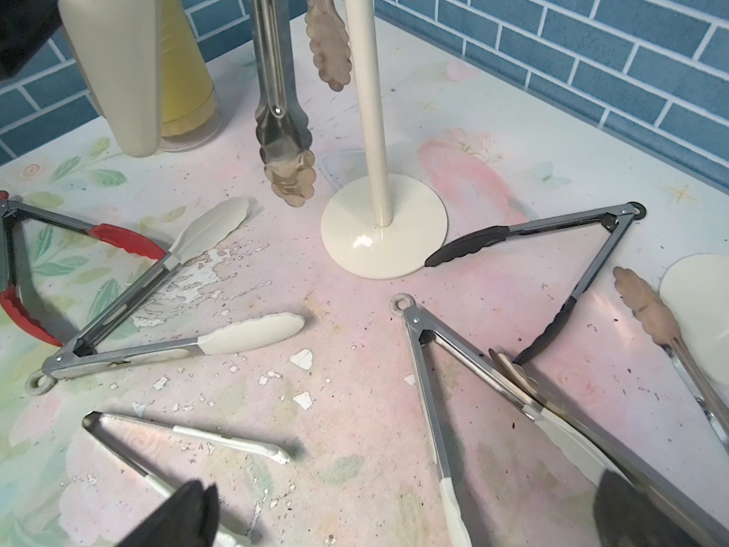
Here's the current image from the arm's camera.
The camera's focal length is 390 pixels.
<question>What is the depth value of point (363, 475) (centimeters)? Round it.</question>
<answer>31 centimeters</answer>
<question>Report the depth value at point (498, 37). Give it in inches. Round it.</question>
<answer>23 inches</answer>
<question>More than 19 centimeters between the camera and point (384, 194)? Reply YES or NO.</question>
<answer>YES</answer>
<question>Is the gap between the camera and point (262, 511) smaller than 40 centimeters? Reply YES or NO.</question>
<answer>YES</answer>
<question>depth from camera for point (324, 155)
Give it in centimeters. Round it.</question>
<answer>51 centimeters</answer>
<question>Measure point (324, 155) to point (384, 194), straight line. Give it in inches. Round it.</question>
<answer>6 inches</answer>
